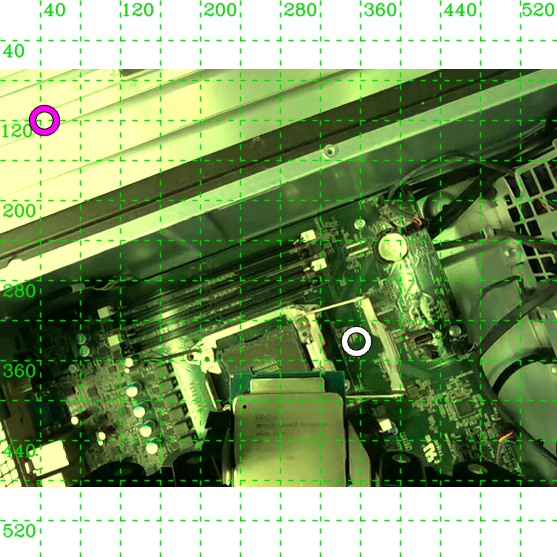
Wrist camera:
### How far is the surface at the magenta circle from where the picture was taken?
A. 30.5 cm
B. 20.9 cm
A.

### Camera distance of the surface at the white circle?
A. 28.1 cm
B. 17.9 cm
A.

